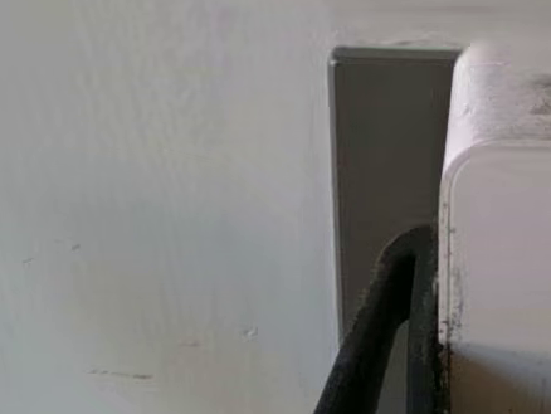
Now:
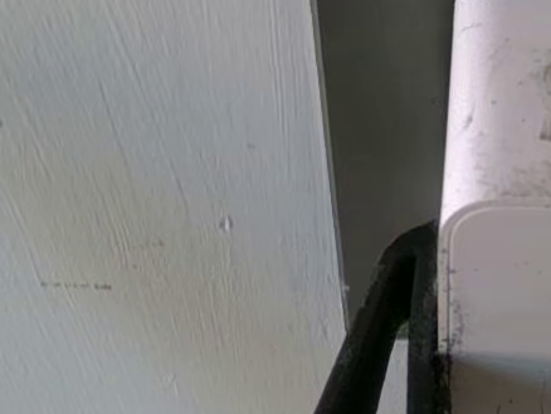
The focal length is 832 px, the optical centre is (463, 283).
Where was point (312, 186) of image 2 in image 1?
[323, 306]
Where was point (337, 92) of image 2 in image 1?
[348, 240]
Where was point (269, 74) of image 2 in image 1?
[295, 219]
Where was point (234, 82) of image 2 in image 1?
[266, 223]
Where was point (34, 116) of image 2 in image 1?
[104, 241]
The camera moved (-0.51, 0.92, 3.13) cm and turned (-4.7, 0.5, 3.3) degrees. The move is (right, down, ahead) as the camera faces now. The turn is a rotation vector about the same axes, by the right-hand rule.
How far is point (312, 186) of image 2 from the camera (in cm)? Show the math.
Match in image 1: (323, 306)
Lens distortion: small
With the camera's turn undone = (323, 306) rotated by (4.7, -0.5, -3.3) degrees = (315, 246)
Parallax in y = 246 - 186 = 60 px
Pixels from centre = 246 - 283 = -37 px
Depth = (focal length · move down - pixels from centre · move ahead) / parallax = (832 · 0.92 - (-37) · 3.13) / 60 = (765.44 - (-115.81)) / 60 = 881.25 / 60 = 14.7 cm
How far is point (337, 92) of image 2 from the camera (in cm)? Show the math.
Match in image 1: (348, 240)
Lens distortion: small
With the camera's turn undone = (348, 240) rotated by (4.7, -0.5, -3.3) degrees = (335, 178)
Parallax in y = 178 - 92 = 86 px
Pixels from centre = 178 - 283 = -105 px
Depth = (focal length · move down - pixels from centre · move ahead) / parallax = (832 · 0.92 - (-105) · 3.13) / 86 = (765.44 - (-328.65)) / 86 = 1094.09 / 86 = 12.7 cm
